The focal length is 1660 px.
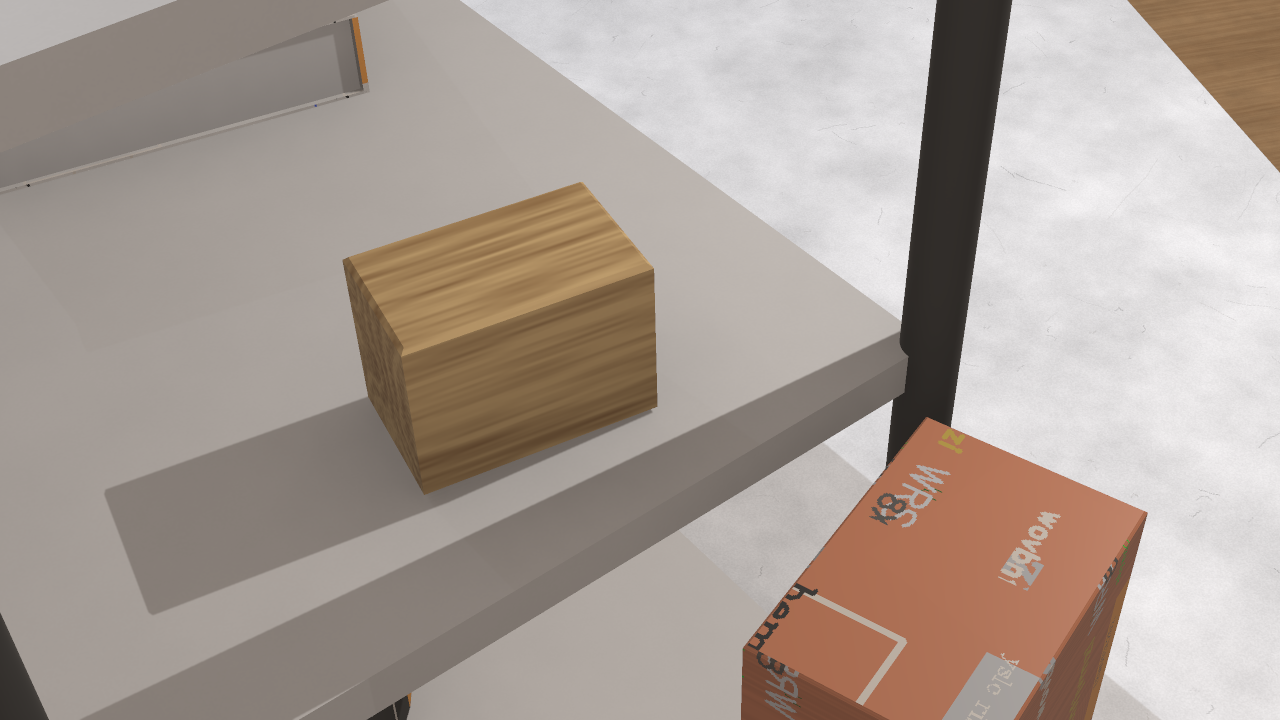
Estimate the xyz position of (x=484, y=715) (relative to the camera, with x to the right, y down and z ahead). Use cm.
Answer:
(-5.5, 12.5, 58.7)

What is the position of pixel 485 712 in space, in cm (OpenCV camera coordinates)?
(-5.5, 12.5, 58.8)

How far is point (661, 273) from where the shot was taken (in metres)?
0.48

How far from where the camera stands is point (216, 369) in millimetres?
459

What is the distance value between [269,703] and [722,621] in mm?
265

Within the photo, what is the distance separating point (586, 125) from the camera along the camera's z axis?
54.0cm

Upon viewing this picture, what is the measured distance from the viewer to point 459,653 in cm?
39.8

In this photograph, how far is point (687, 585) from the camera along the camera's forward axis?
0.63 metres

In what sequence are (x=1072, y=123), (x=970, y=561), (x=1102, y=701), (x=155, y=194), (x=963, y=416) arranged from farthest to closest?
(x=1072, y=123) > (x=963, y=416) > (x=1102, y=701) > (x=155, y=194) > (x=970, y=561)

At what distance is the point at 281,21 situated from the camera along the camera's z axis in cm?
27.1

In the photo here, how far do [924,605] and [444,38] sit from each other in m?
0.28

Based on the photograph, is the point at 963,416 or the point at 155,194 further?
the point at 963,416

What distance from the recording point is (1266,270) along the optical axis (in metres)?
0.77

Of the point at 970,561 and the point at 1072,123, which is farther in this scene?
the point at 1072,123

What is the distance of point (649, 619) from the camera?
2.021 ft

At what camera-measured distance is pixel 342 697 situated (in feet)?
1.24

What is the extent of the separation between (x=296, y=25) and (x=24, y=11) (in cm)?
4.2

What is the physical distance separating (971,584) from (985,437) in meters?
0.30

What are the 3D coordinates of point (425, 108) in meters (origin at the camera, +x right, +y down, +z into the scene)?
(-0.071, -0.083, 0.549)

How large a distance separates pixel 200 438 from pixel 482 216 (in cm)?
9.6

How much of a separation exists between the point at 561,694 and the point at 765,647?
0.21 metres

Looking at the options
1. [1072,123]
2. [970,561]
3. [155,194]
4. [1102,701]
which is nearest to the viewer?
[970,561]
